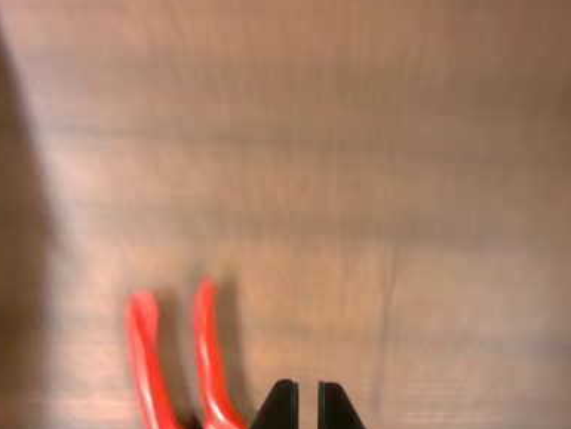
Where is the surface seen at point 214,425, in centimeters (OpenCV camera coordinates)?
(-3.6, 10.8, 24.4)

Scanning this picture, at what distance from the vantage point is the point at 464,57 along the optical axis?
0.27 m

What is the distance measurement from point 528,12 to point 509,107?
55mm

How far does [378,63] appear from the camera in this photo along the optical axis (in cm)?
26.5

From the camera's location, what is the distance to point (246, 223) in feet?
0.86

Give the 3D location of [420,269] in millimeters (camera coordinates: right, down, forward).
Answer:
(74, 30, 261)

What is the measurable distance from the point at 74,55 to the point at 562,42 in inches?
10.63

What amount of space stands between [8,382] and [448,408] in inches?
9.35

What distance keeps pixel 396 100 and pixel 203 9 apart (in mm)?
116

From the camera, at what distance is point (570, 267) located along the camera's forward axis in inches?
10.27

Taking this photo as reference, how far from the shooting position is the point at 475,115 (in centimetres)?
26.4

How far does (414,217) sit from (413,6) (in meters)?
0.12

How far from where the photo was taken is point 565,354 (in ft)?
0.85

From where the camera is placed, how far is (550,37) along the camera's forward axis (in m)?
0.27

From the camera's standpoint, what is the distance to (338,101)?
26.4 cm

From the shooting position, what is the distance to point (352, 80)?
10.42 inches

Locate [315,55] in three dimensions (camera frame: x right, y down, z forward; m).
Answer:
(0.017, -0.087, 0.265)

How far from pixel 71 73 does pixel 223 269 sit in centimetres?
13.3
